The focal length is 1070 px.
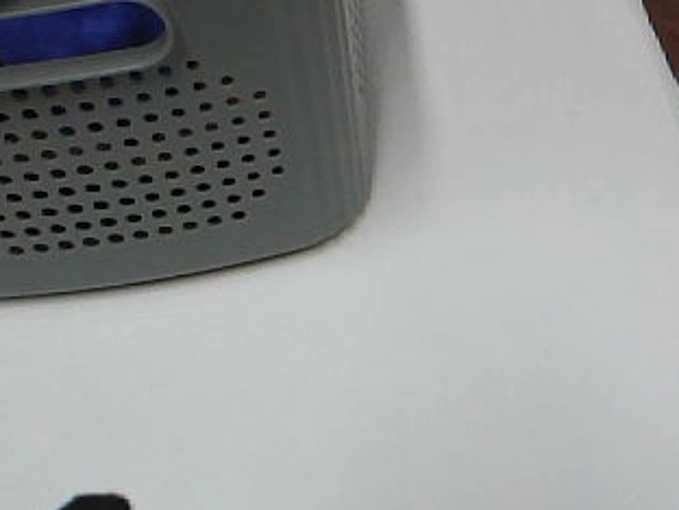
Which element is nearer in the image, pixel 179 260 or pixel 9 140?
pixel 9 140

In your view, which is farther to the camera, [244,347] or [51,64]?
[244,347]

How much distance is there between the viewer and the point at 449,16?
1.919 ft

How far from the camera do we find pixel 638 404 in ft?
1.339

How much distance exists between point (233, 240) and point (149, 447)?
0.310 ft

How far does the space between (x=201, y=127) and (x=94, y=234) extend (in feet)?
0.239

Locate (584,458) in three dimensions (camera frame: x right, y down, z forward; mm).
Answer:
(92, 76, 396)

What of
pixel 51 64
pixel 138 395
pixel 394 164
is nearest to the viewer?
pixel 51 64

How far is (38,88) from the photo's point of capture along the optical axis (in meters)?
0.388

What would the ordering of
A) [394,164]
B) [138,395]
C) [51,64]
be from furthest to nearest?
[394,164]
[138,395]
[51,64]

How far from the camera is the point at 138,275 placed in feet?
1.554

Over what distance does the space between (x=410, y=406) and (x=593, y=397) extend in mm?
72

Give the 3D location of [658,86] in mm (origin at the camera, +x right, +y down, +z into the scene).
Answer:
(159, -84, 528)

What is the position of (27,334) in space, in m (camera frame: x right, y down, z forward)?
(-0.133, 0.034, 0.474)

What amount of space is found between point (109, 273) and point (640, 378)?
0.227 metres

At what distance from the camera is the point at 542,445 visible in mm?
402

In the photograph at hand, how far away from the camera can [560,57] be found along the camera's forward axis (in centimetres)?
55.2

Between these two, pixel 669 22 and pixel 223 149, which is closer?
pixel 223 149

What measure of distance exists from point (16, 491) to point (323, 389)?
122mm

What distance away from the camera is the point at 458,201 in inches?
19.43

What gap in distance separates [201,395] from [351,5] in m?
0.180

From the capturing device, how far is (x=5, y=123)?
1.312 ft

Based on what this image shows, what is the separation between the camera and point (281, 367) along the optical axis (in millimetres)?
444
